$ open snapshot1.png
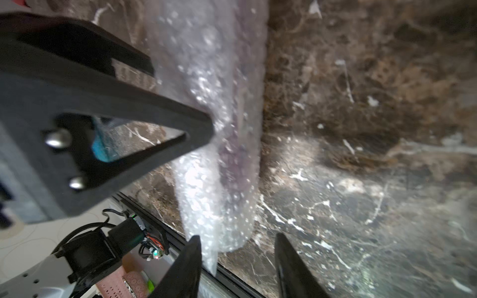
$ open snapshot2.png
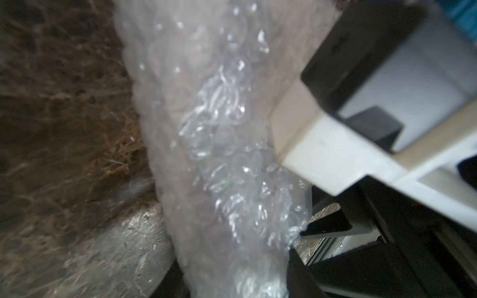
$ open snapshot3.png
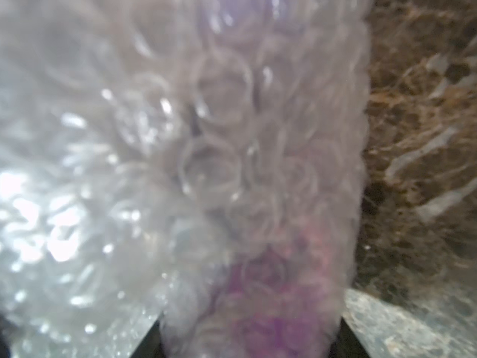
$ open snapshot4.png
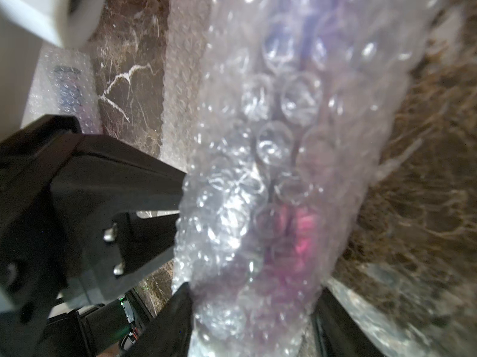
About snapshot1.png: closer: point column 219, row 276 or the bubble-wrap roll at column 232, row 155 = The bubble-wrap roll at column 232, row 155
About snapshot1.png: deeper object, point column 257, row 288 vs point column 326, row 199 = Point column 257, row 288
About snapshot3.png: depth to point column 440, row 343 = 9.3 centimeters
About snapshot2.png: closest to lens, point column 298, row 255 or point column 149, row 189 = Point column 298, row 255
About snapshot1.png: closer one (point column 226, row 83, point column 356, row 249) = Point column 226, row 83
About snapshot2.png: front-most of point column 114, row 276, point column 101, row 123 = Point column 101, row 123
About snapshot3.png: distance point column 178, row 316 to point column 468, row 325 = 10.0 centimeters
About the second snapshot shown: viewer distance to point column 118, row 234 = 9.5 centimeters
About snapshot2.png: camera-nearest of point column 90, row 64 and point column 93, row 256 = Point column 90, row 64
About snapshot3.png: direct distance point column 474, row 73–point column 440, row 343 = 9.0 centimeters
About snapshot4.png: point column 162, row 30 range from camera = 16.9 centimeters
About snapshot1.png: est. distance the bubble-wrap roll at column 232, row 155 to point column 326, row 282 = 15.1 centimeters
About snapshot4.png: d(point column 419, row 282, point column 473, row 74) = 7.1 centimeters
